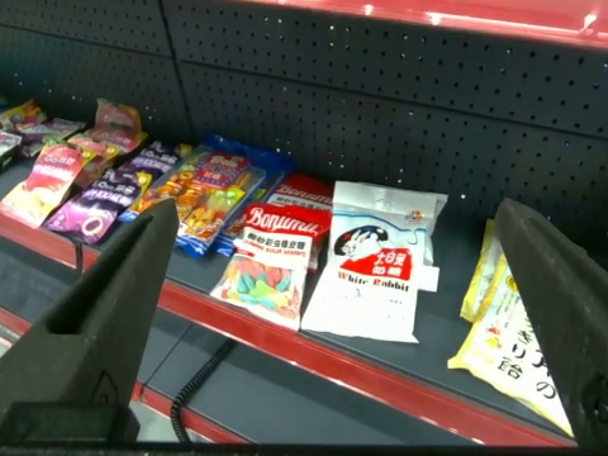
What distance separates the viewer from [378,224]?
1.874ft

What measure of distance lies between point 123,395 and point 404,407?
1.511 feet

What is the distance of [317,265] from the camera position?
564mm

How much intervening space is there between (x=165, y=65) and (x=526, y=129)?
1.885ft

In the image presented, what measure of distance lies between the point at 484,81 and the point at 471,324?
30.3 centimetres

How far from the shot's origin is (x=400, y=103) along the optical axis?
581 millimetres

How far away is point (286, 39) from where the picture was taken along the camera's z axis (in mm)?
586

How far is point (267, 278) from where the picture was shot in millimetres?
551

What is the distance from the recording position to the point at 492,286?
1.735 ft

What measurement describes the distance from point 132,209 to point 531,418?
59.0 centimetres

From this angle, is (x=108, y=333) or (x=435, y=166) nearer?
(x=108, y=333)

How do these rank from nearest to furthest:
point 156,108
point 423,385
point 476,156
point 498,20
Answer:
point 498,20 < point 423,385 < point 476,156 < point 156,108

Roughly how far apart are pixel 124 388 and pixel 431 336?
0.47 meters

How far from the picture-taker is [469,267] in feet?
1.90

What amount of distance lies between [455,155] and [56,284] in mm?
1008

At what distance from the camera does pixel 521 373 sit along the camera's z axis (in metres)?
0.45

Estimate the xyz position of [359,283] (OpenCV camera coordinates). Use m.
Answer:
(0.070, 0.070, 0.528)

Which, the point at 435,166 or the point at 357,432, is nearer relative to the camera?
the point at 435,166

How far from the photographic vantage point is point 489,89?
51.8 centimetres

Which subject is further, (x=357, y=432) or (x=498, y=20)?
(x=357, y=432)

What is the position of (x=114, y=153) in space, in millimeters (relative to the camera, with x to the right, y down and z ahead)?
(-350, -137, 767)

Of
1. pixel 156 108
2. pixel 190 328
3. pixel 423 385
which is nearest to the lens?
pixel 423 385

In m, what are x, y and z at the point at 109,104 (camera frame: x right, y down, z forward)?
(-0.397, -0.252, 0.846)
